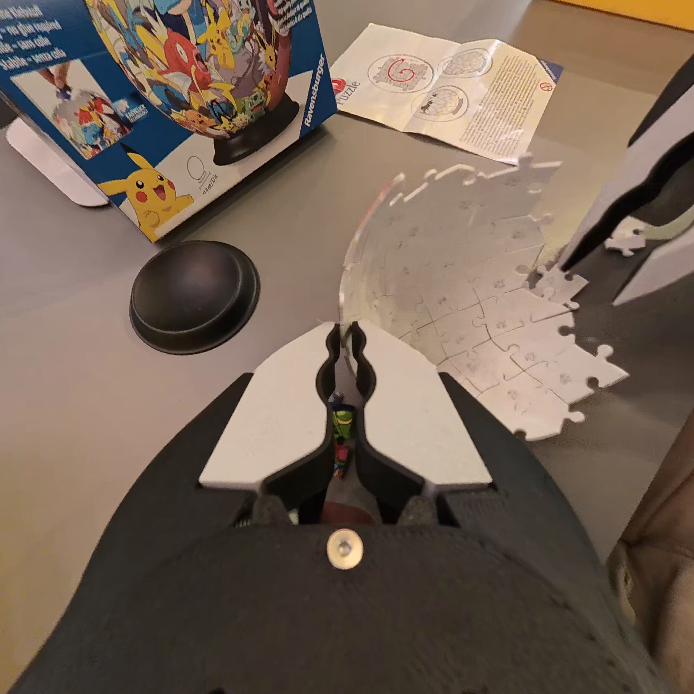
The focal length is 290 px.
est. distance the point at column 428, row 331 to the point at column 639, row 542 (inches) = 8
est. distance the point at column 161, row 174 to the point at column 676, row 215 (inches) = 13
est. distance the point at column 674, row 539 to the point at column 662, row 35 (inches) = 18
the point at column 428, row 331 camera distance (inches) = 7
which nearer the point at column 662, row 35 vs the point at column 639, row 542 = point at column 639, row 542
